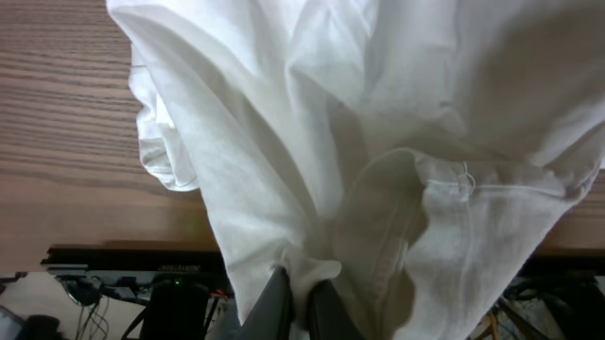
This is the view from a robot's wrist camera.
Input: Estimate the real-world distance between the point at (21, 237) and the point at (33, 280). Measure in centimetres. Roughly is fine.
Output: 185 cm
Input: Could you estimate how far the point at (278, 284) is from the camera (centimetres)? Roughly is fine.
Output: 8 cm
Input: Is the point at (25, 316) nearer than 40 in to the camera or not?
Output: no
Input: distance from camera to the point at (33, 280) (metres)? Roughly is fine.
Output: 1.66 m
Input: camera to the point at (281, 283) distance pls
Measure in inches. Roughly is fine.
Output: 3 in
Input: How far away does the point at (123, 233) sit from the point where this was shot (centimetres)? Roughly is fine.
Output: 33 cm
